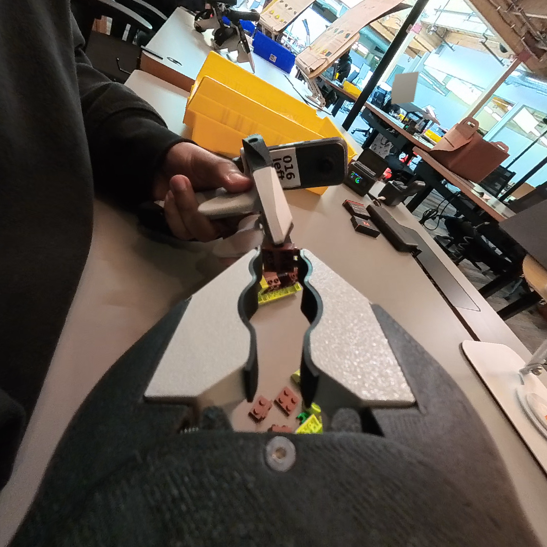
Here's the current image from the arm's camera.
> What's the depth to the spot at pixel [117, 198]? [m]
0.290 m
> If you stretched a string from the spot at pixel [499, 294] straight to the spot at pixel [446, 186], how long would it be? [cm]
164.5 cm
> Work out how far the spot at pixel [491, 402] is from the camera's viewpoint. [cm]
32.4 cm
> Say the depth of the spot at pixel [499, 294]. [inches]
107.2 in
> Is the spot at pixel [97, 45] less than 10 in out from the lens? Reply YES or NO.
NO
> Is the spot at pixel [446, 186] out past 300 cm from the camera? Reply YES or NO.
NO
